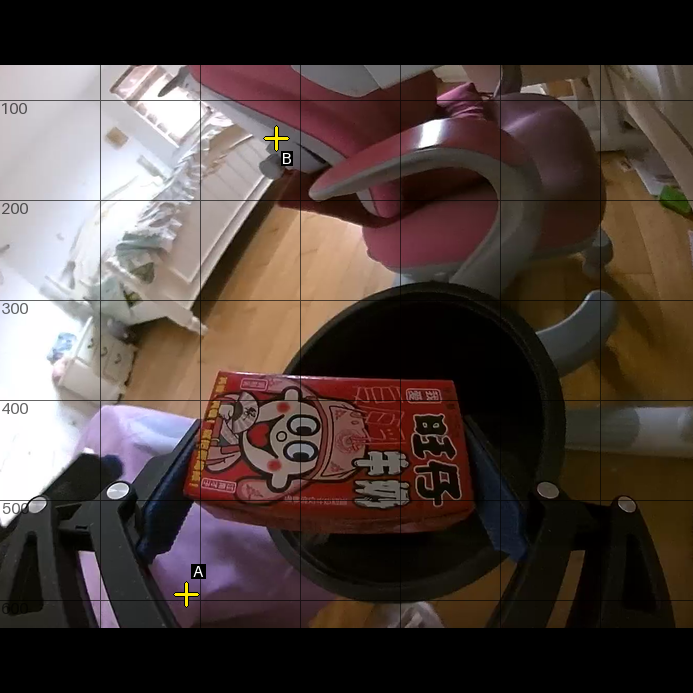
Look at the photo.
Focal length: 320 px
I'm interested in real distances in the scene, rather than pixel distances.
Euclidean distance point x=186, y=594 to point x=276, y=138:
590 mm
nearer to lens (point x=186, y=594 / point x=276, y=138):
point x=186, y=594
